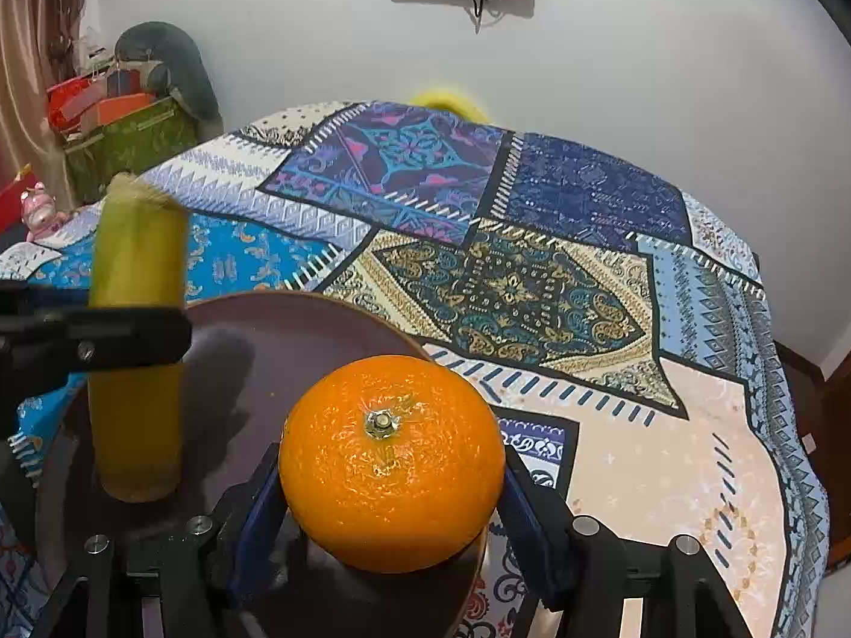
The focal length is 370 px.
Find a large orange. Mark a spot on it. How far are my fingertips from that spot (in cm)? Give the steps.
Where the fingertips would meet: at (392, 464), depth: about 12.9 cm
Large orange: at (392, 450), depth: about 8.4 cm
Ahead = object depth - fingertip depth = 8.4 - 12.9 = -4.5 cm
Right of the fingertips: about 0.0 cm
Down from the fingertips: about -1.6 cm
Distance = sqrt(ahead^2 + right^2 + down^2) = sqrt((-4.5)^2 + 0.0^2 + (-1.6)^2) = 4.8 cm
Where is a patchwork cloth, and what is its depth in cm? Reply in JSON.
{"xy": [602, 309], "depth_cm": 24.3}
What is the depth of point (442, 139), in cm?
36.6
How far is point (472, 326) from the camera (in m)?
0.221
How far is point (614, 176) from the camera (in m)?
0.318
